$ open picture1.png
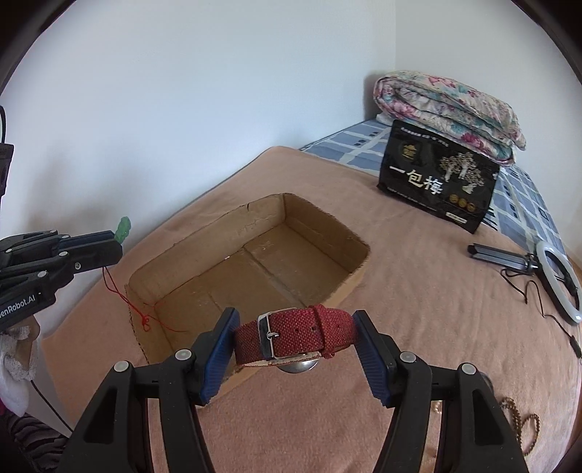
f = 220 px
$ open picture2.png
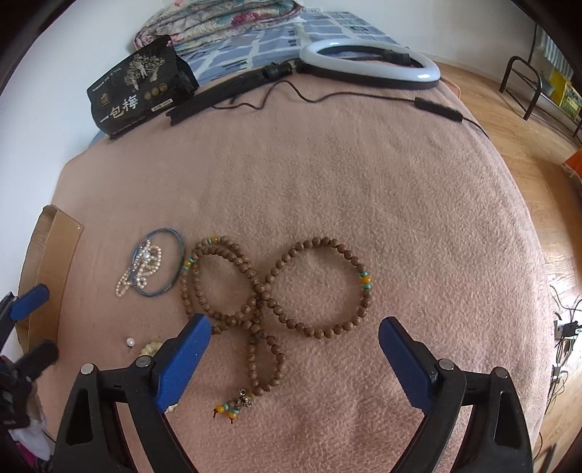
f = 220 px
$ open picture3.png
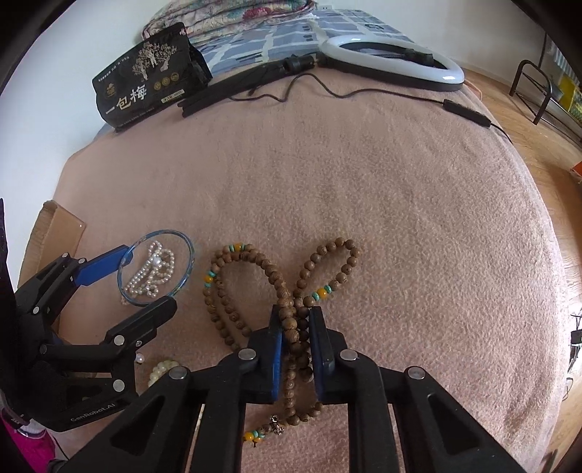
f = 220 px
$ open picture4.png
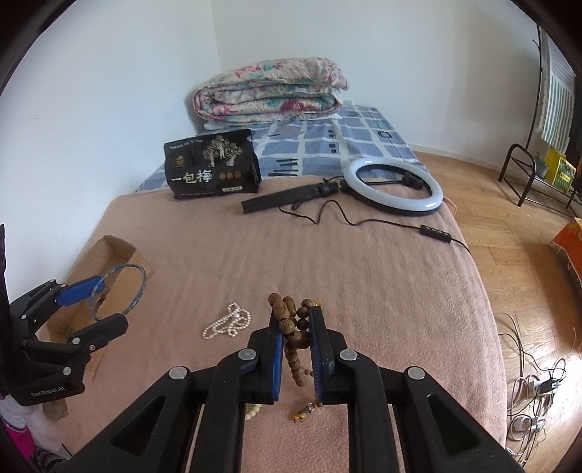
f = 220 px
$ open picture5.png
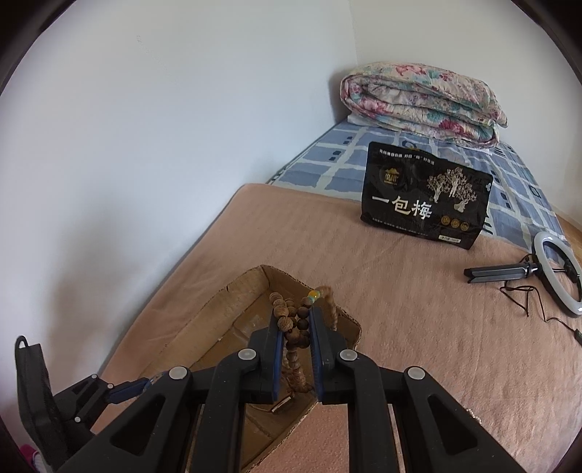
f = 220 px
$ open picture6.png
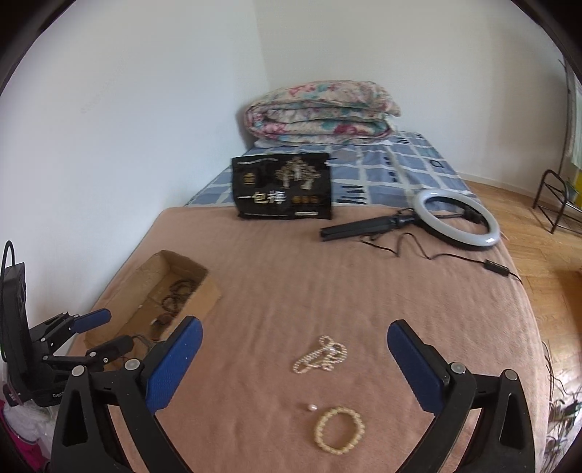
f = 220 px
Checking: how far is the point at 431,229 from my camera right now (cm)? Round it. 42 centimeters
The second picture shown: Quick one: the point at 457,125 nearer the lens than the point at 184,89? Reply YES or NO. YES
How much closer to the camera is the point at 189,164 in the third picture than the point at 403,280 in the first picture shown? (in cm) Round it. 7 centimeters
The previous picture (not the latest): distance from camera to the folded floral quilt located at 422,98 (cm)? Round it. 62 centimeters
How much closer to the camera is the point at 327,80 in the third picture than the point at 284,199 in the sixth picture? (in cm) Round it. 27 centimeters
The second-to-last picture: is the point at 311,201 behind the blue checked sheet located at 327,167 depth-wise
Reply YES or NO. NO
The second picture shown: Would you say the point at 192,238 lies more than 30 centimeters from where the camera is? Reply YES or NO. NO
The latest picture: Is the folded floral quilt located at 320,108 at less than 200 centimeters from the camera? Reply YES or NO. YES
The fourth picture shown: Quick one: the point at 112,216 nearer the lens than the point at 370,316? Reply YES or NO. NO
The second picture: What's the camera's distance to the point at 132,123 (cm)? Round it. 31 centimeters
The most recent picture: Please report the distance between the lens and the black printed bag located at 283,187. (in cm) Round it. 49 centimeters
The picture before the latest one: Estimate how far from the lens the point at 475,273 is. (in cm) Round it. 28 centimeters
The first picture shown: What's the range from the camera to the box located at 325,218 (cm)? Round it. 28 centimeters
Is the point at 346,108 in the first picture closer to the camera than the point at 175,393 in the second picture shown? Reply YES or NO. NO
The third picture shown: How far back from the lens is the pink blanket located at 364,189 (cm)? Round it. 16 centimeters
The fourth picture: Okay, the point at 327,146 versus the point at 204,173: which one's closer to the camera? the point at 204,173
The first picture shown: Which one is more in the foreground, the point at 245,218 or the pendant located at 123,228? the pendant located at 123,228
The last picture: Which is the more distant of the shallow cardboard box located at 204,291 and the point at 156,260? the point at 156,260
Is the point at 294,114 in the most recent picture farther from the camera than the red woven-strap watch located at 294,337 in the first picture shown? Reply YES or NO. YES
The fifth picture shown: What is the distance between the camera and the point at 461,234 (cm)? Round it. 32 centimeters
